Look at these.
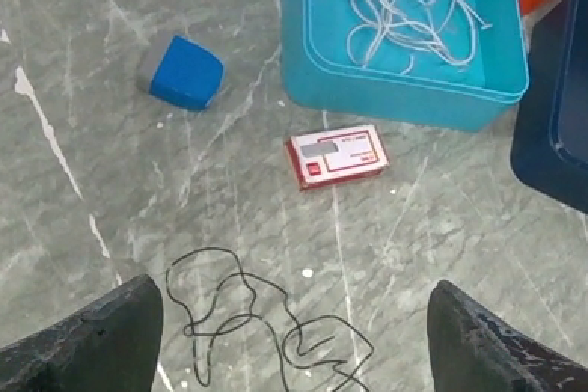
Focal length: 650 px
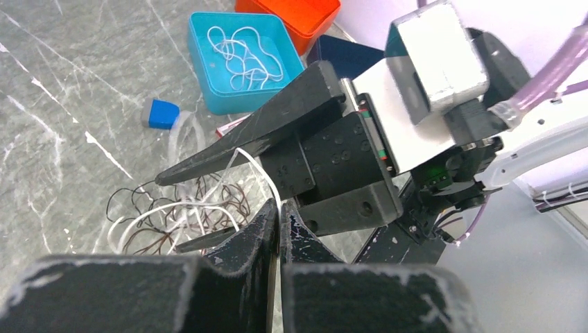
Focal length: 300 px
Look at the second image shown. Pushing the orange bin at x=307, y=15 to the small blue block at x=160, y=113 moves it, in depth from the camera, closer
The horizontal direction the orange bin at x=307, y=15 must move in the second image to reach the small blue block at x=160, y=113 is left.
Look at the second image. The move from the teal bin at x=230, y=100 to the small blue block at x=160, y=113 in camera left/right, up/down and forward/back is 10.2 centimeters left, 2.8 centimeters down and 3.0 centimeters back.
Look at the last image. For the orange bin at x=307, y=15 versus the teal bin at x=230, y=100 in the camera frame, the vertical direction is up.
